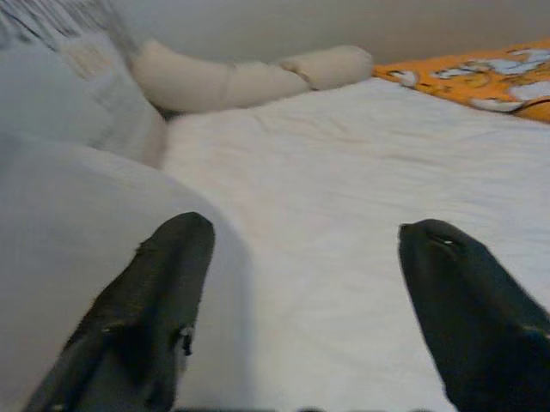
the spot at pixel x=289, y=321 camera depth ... 33 centimeters
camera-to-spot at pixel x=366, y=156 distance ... 63 centimeters
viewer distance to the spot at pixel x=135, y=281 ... 7 centimeters
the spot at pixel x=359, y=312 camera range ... 33 centimeters
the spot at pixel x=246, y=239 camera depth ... 45 centimeters
